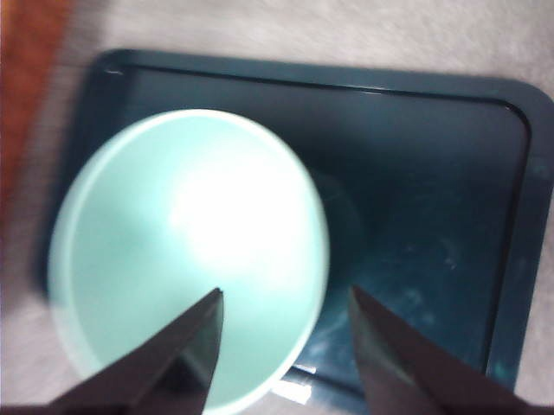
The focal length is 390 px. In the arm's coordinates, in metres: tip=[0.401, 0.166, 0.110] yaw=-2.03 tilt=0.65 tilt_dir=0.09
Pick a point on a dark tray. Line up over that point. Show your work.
Dark tray: pixel (451, 198)
Spot straight below the gripper: (309, 296)
Error right in the picture ≈ 0.052 m
Error up in the picture ≈ 0.044 m
Picture right, in the arm's axes = (cos(yaw), sin(yaw)) = (cos(-2.03), sin(-2.03)) = (-0.443, -0.896)
Picture up, in the arm's axes = (-sin(yaw), cos(yaw)) = (0.896, -0.443)
Move = error right × picture right + error up × picture up = 0.052 × (-0.443, -0.896) + 0.044 × (0.896, -0.443) = (0.016, -0.066) m
Goal = tip + move = (0.401, 0.166) + (0.016, -0.066) = (0.417, 0.100) m
Length of the move = √(0.016² + (-0.066)²) = 0.068 m
Already lined up (within 0.02 m)? 0.068 ≥ 0.02, so no
